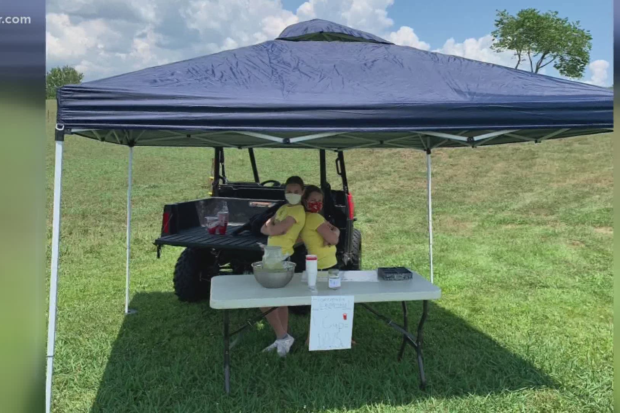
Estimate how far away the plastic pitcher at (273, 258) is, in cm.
327.1
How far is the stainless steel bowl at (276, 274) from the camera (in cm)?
329.1
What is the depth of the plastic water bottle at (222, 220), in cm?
519.5
